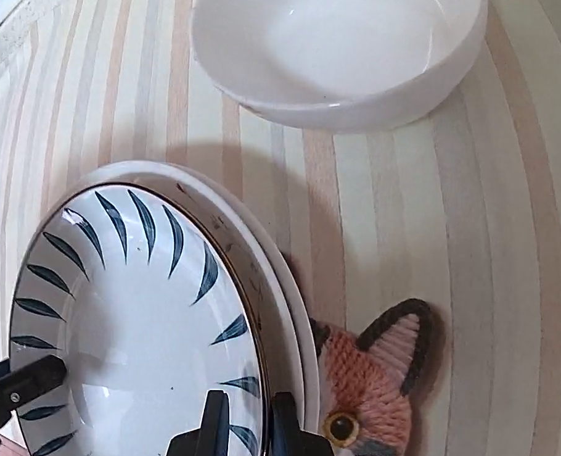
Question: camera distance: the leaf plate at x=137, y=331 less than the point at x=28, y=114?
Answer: Yep.

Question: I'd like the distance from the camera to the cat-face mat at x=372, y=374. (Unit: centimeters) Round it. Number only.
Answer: 13

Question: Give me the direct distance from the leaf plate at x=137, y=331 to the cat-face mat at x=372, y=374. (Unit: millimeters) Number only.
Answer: 108

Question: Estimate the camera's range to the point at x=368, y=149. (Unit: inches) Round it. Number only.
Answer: 6

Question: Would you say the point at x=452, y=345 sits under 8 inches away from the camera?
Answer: Yep.

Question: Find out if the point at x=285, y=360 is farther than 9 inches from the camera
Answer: Nope.

